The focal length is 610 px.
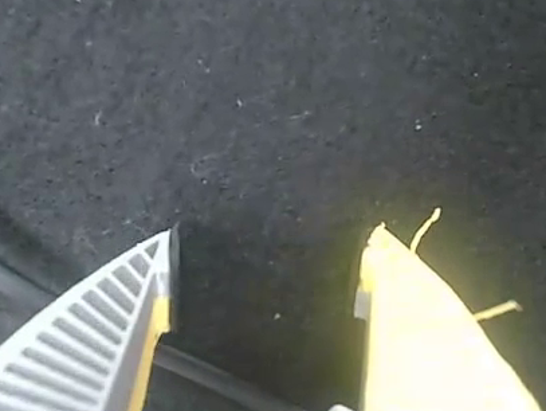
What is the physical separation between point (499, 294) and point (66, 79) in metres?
0.095

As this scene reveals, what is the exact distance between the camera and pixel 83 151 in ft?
0.371

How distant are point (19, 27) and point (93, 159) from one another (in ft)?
0.090

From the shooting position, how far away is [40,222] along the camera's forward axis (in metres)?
0.115

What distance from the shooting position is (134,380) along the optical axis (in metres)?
0.095

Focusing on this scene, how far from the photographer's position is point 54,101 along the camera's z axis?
111 millimetres

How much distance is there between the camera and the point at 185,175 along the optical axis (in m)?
0.116

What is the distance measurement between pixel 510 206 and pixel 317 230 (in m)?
0.038

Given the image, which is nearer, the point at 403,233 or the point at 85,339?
the point at 85,339

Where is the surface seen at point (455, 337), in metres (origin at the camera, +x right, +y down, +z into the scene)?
(0.027, 0.019, 0.094)

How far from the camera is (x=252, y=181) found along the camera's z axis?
0.387 ft

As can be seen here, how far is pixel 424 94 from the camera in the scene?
11.8 cm

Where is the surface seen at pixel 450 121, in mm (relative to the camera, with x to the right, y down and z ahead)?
(34, -16, 120)

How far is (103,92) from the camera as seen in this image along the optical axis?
0.111 meters

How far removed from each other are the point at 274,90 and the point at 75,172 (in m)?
0.041

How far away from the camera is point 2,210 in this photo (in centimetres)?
11.3

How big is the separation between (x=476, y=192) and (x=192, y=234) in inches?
2.22

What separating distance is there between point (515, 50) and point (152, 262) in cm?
7.9

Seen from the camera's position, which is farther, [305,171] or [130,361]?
[305,171]

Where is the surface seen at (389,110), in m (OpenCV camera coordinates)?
(0.022, -0.018, 0.118)

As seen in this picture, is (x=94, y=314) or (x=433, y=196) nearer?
(x=94, y=314)
